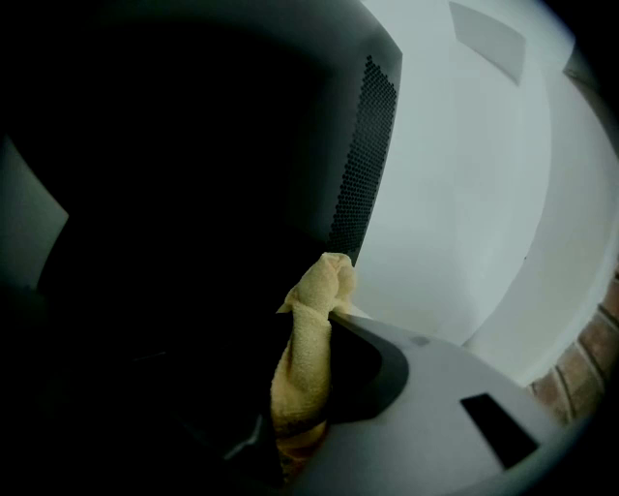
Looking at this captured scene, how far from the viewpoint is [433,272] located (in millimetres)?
310

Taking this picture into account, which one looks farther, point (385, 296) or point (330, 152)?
point (385, 296)

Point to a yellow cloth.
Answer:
(300, 379)

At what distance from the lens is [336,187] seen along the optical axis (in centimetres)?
11.0

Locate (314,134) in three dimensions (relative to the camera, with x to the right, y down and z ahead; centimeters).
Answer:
(0.2, -6.7, 7.8)

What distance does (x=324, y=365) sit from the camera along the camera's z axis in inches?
2.94

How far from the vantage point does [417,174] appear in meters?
0.31

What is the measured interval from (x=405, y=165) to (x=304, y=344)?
0.45m

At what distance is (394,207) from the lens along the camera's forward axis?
1.230 feet

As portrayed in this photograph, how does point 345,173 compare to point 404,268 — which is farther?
point 404,268

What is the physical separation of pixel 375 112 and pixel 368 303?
1.606 ft

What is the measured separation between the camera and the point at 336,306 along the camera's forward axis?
0.333 ft

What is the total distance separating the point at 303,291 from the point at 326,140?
0.10 m

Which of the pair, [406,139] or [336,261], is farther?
[406,139]

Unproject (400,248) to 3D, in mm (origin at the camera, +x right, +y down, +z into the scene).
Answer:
(251, 16, 374)

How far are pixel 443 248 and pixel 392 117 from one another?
1.073 ft

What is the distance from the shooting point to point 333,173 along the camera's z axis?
0.10 m

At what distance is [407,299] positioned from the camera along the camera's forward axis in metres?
0.36
